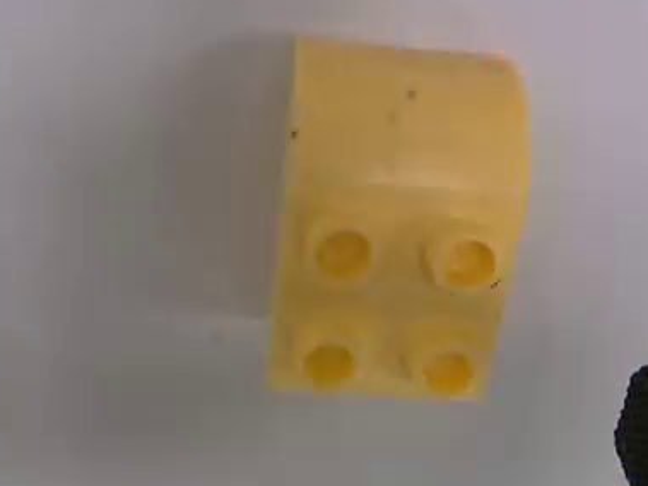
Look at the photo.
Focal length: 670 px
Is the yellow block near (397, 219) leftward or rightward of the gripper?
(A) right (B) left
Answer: A
